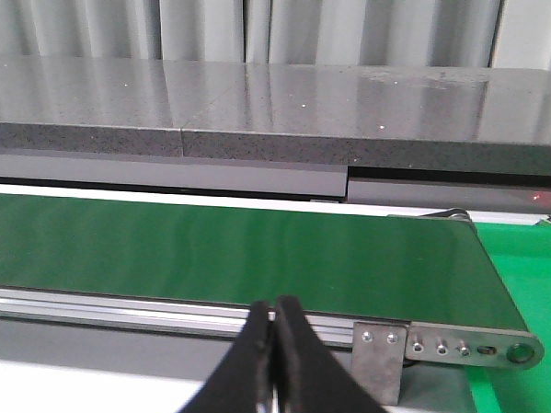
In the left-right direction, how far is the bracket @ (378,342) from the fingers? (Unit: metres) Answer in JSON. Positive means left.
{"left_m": -0.067}
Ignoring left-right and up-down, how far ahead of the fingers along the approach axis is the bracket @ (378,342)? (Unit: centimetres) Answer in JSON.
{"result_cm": 15.3}
